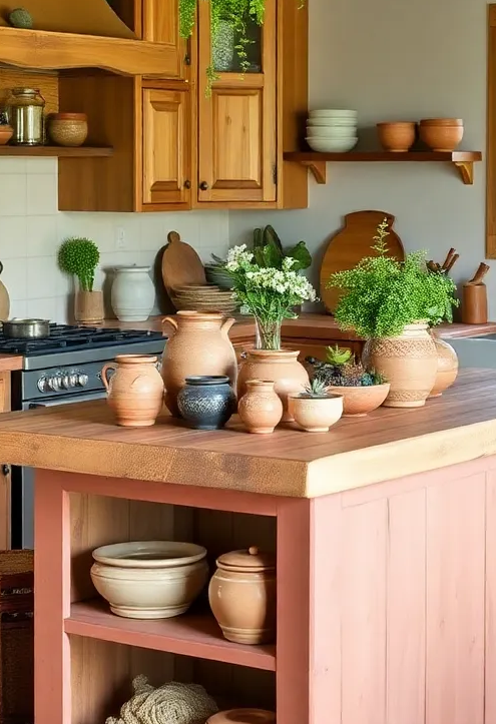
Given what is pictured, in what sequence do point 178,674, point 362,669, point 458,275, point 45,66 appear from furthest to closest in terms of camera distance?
point 458,275 > point 45,66 > point 178,674 > point 362,669

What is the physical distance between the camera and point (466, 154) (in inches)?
268

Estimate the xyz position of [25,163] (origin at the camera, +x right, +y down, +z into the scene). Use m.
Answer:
(-0.93, -0.83, 6.59)

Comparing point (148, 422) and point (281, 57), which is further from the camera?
point (281, 57)

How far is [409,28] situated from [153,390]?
3776 millimetres

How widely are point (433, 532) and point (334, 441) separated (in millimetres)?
423

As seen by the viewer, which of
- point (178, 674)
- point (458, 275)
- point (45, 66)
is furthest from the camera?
point (458, 275)

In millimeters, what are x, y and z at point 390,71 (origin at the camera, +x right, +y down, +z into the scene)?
(648, -1323, 7110)

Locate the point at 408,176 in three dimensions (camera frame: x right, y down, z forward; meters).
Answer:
(0.73, -0.84, 7.12)

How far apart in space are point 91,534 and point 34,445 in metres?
0.41

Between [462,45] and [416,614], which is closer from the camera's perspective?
[416,614]

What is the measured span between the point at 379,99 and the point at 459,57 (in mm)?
455

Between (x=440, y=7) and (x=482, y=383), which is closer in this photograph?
(x=482, y=383)

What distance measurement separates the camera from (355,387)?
12.7 feet

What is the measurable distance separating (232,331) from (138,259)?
0.90 meters

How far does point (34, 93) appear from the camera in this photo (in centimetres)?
637

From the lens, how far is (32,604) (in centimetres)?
406

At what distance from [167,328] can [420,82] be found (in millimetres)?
1625

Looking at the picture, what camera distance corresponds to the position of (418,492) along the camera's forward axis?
12.1 feet

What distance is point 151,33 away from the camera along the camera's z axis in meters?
6.55

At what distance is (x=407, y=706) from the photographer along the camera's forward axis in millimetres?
3675

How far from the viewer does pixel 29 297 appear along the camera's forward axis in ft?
21.9

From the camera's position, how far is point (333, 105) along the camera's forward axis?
7.32 metres
